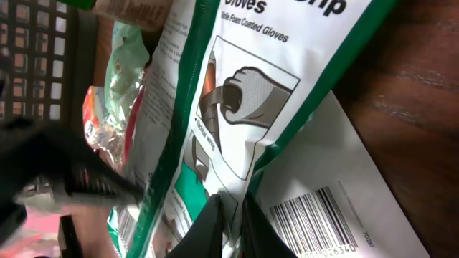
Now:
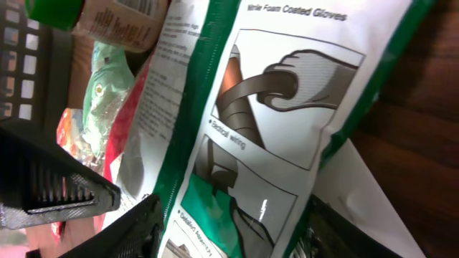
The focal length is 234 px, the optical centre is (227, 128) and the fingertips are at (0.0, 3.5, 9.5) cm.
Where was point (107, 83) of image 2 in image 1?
[124, 61]
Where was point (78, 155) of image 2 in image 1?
[101, 128]
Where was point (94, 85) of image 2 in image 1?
[113, 63]
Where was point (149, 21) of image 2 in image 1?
[161, 0]
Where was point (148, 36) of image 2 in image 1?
[161, 14]
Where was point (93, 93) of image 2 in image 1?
[113, 70]
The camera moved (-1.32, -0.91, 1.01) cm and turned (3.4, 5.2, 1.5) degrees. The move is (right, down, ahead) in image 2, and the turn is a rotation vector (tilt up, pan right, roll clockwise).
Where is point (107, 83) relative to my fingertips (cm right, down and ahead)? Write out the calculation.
In image 1: (124, 61)
Lens distortion: small
With the camera's turn undone = (124, 61) rotated by (-3.4, -5.2, -1.5) degrees = (98, 76)
Parallax in x = 98 - 107 = -9 px, too small to triangulate
Estimated depth: about 21.1 cm
Right of the camera: about -11.0 cm
Down from the camera: about -4.1 cm
From the fingertips = (right, down, depth) - fingertips = (-11.0, -4.1, 21.1) - (0.0, 3.5, 9.5) = (-11.0, -7.6, 11.6) cm
Between the fingers? no
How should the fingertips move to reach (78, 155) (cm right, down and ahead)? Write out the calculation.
In image 1: (101, 128)
Lens distortion: small
With the camera's turn undone = (101, 128) rotated by (-3.4, -5.2, -1.5) degrees = (72, 146)
Parallax in y = 146 - 155 = -9 px, too small to triangulate
Estimated depth: about 26.6 cm
Right of the camera: about -17.2 cm
Down from the camera: about 3.1 cm
From the fingertips = (right, down, depth) - fingertips = (-17.2, 3.1, 26.6) - (0.0, 3.5, 9.5) = (-17.2, -0.4, 17.1) cm
Between the fingers? no
